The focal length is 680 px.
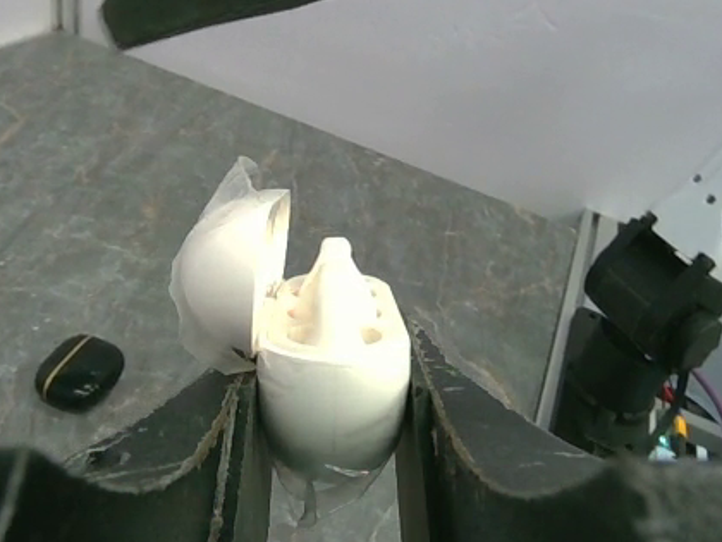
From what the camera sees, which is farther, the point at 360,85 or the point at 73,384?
the point at 360,85

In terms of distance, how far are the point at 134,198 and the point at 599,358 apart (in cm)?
41.7

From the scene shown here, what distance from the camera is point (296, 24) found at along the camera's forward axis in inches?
30.89

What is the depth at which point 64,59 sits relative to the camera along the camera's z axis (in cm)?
79.9

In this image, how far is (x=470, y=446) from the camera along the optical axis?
82 mm

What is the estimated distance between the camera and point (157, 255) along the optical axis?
55.3cm

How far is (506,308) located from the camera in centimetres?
60.6

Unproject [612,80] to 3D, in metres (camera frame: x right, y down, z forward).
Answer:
(0.263, -0.200, 0.702)

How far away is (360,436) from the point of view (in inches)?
4.06

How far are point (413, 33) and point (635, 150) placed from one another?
275 mm

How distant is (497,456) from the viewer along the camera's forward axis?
7.9 centimetres

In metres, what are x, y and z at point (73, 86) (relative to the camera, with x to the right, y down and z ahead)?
(-0.327, -0.209, 0.748)

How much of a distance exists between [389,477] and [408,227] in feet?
0.972

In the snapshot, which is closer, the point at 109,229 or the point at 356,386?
the point at 356,386

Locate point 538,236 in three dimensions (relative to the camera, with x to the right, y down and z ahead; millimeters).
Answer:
(188, -37, 719)

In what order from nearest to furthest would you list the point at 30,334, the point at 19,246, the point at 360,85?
the point at 30,334 → the point at 19,246 → the point at 360,85

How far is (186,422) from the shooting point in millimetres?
90

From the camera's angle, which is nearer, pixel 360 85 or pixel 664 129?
pixel 664 129

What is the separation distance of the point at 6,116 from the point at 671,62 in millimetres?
677

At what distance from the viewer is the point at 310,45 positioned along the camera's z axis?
79.5cm

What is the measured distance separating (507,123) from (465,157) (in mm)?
66

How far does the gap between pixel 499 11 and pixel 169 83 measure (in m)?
0.398

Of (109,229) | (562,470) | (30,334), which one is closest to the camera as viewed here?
(562,470)
